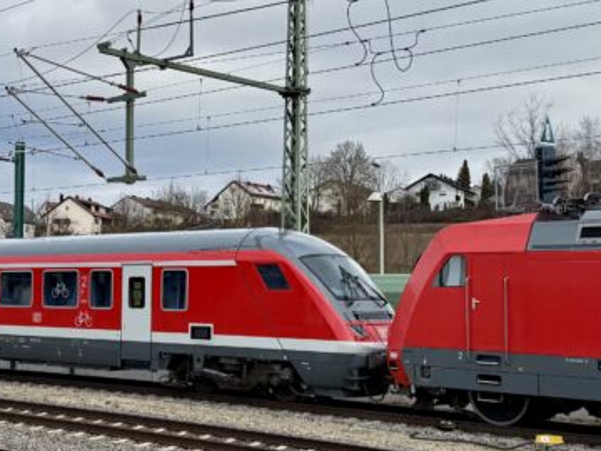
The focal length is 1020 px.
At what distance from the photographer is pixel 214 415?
16419mm

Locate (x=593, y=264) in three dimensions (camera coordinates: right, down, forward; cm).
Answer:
(385, 52, 1352)

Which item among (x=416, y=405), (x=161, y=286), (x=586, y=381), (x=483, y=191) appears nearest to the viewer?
(x=586, y=381)

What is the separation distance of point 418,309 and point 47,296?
9152mm

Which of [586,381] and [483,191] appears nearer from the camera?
[586,381]

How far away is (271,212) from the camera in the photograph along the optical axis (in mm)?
54973

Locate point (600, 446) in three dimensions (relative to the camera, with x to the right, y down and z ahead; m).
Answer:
(3.88, 2.87, 13.36)

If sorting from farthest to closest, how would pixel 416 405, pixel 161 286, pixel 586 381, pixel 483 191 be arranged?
pixel 483 191 → pixel 161 286 → pixel 416 405 → pixel 586 381

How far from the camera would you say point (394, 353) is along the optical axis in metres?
15.4

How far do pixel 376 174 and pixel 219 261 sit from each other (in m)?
41.2

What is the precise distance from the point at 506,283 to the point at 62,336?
33.1 feet

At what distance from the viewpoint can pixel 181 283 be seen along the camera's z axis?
18.7 metres

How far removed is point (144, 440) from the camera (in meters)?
13.8

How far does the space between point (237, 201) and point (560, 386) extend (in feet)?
212

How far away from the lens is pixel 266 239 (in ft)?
58.6

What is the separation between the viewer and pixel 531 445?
13.5 m

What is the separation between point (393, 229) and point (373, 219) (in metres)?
2.03

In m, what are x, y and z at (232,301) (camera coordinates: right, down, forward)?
(-1.19, 1.33, 17.89)

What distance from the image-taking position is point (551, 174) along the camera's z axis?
53.6ft

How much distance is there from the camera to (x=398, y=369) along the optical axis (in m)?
15.4

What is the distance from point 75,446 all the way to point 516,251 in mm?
6563

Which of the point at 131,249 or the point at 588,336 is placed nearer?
the point at 588,336
